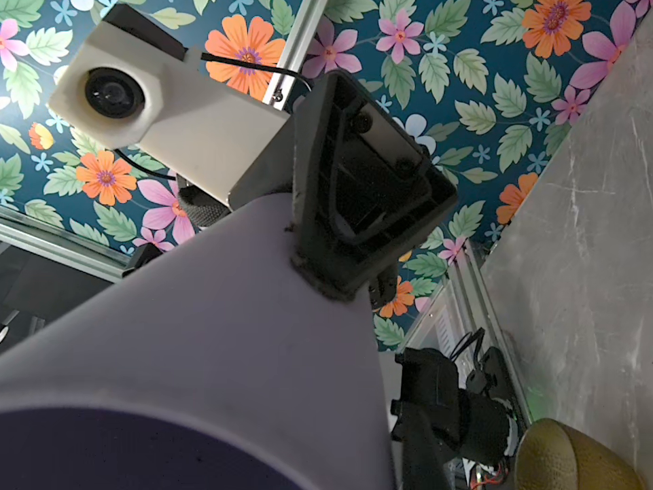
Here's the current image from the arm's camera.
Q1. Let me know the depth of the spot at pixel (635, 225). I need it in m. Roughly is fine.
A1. 0.43

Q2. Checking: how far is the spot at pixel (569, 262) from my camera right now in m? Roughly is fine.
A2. 0.51

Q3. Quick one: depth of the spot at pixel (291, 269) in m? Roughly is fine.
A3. 0.11

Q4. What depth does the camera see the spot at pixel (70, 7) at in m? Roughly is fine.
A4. 0.64

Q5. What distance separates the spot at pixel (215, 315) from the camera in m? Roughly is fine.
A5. 0.08

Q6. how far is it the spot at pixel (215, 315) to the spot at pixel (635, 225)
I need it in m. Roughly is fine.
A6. 0.49

